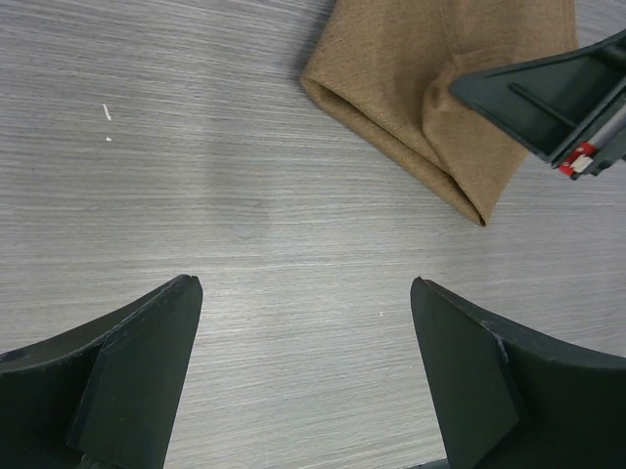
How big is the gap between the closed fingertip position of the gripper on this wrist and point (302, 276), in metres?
0.177

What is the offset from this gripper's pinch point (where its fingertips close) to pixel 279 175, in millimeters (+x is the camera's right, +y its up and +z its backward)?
(-24, 67, -155)

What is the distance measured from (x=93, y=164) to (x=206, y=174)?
7.5 centimetres

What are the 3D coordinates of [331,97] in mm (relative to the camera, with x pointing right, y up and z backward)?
(13, 107, -294)

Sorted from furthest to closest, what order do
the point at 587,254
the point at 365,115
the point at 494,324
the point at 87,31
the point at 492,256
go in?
1. the point at 587,254
2. the point at 492,256
3. the point at 365,115
4. the point at 87,31
5. the point at 494,324

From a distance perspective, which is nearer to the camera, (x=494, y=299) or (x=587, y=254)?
(x=494, y=299)

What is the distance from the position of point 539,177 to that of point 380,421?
302 mm

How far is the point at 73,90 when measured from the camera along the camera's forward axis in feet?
0.811

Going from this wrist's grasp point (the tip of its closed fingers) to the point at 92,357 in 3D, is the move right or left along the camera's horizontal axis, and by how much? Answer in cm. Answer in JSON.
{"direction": "left", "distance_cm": 4.0}

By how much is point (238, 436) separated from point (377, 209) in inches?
9.08

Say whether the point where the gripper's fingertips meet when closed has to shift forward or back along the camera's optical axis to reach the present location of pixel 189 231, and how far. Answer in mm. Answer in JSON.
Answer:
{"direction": "forward", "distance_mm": 138}

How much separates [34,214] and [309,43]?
0.230 metres

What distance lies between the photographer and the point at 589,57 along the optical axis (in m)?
0.212

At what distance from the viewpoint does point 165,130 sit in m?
0.270

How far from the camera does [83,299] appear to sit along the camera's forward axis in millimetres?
269

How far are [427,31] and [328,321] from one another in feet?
0.877

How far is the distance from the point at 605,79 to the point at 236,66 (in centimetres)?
23.3

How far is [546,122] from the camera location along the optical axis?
0.232 m

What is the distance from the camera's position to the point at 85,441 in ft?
0.235

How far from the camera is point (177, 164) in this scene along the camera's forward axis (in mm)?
277

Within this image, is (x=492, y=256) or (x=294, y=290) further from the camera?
(x=492, y=256)

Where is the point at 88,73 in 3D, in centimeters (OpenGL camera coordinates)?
(-14.8, 10.7, -24.9)

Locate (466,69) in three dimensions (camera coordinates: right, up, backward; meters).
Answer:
(0.131, 0.144, -0.328)

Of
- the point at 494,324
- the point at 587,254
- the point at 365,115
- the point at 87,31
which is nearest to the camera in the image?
the point at 494,324

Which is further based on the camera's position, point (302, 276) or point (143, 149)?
point (302, 276)

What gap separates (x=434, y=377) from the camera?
12.0 cm

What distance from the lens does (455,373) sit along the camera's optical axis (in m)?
0.104
